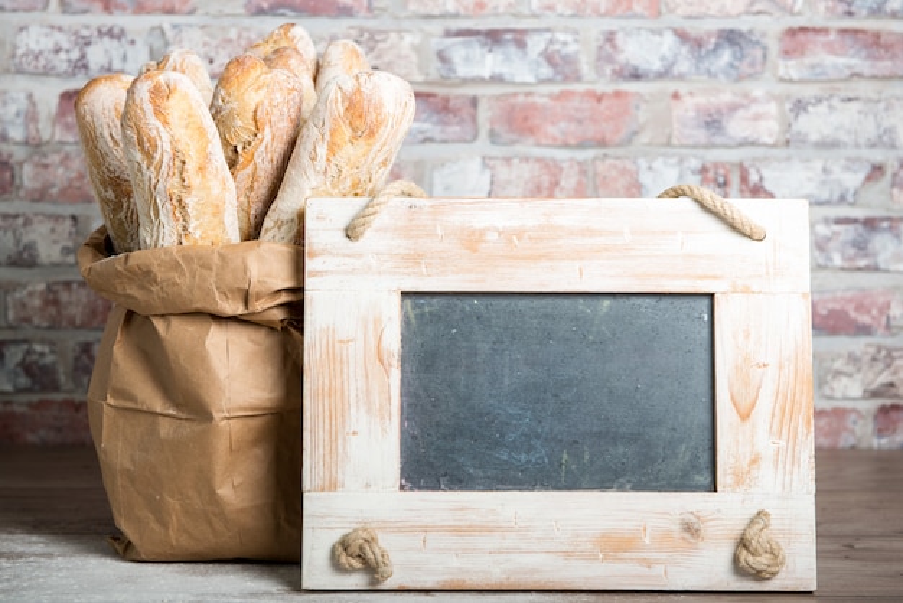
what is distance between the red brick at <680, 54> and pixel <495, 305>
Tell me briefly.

0.74 m or so.

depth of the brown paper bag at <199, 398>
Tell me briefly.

1.24 m or so.

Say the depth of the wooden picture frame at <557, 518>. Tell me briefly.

I'd estimate 1.22 m.

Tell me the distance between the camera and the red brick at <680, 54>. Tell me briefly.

Looks like 1.86 m.

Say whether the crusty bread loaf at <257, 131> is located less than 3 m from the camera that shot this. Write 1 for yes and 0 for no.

1

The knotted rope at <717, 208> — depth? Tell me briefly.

1.22 m from the camera.

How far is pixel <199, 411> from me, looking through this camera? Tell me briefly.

Close to 1.24 m.

